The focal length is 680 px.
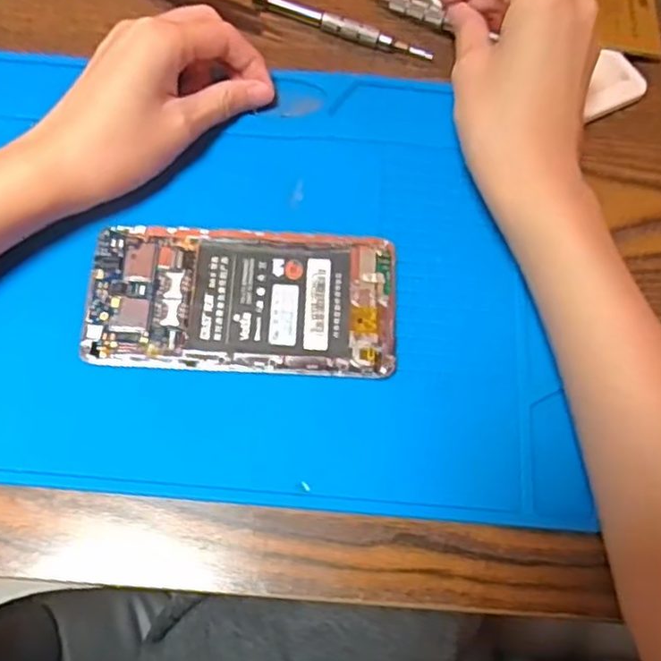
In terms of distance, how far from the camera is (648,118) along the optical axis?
37.7 centimetres

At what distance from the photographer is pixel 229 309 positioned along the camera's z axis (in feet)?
1.036

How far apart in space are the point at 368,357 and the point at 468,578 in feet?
0.337

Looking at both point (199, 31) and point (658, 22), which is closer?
point (199, 31)

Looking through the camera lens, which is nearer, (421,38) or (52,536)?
(52,536)

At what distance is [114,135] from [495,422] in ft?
0.704

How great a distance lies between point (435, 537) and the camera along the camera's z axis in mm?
288

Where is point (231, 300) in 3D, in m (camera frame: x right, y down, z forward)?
(-0.047, -0.014, 0.318)

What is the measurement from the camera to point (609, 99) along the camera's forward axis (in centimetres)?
37.3

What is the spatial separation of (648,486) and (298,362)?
0.486 feet

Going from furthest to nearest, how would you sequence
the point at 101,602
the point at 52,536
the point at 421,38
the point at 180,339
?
the point at 101,602 → the point at 421,38 → the point at 180,339 → the point at 52,536

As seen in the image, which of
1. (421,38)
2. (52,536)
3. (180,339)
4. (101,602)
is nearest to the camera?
(52,536)

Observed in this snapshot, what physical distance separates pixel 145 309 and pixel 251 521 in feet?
0.351

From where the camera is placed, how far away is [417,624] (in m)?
0.394

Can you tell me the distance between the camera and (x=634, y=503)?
269mm

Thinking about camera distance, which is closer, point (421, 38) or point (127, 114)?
point (127, 114)

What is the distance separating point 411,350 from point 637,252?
0.126m

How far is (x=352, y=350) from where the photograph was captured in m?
0.312

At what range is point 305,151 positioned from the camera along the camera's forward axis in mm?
352

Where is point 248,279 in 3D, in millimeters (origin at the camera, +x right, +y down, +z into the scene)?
(-39, -24, 323)

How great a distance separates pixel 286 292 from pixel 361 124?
0.104 meters

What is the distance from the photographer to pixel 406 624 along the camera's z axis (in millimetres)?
393

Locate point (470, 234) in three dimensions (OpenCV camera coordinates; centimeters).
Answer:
(6.8, -4.6, 34.0)
